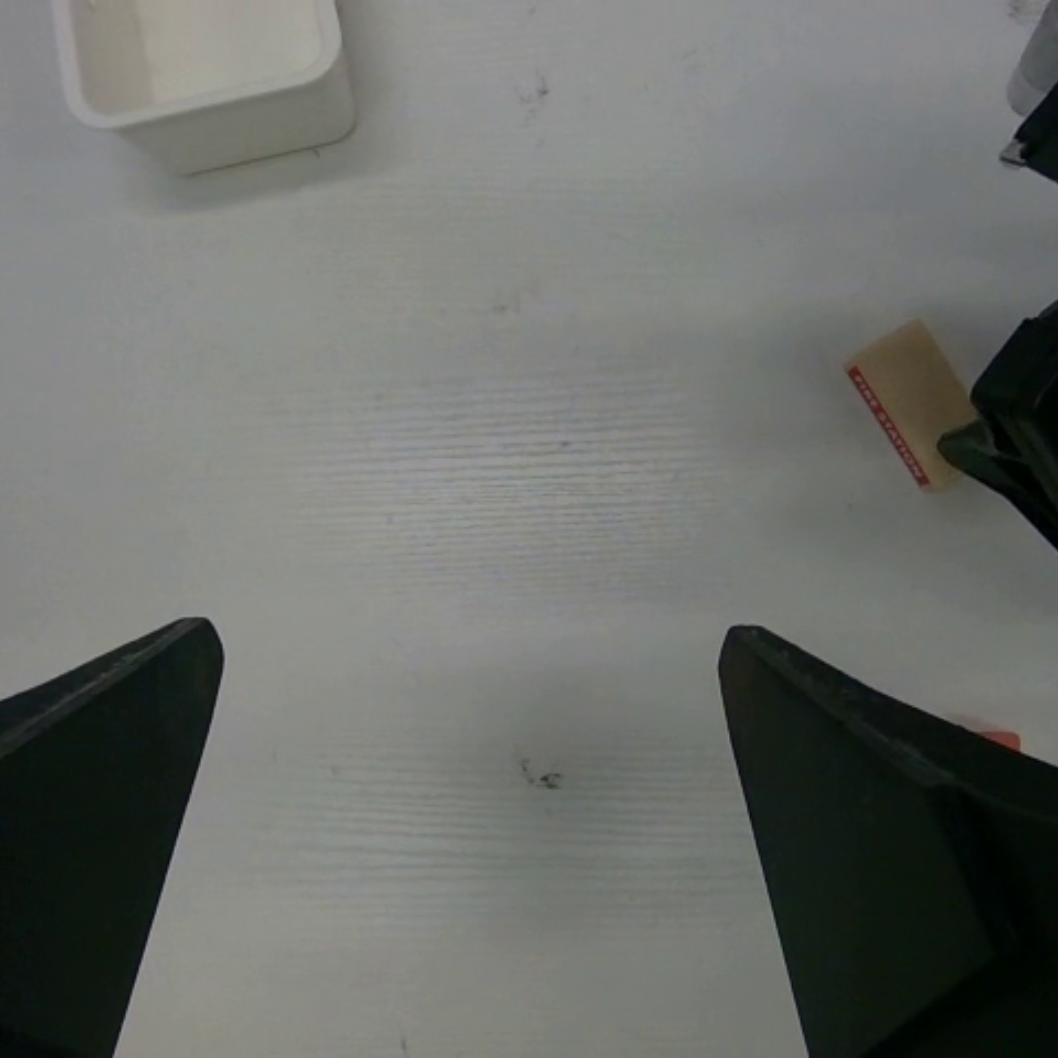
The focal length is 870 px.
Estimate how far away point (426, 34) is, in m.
0.352
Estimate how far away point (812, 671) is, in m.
0.117
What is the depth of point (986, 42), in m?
0.336
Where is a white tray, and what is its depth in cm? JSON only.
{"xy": [212, 111], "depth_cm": 30.3}
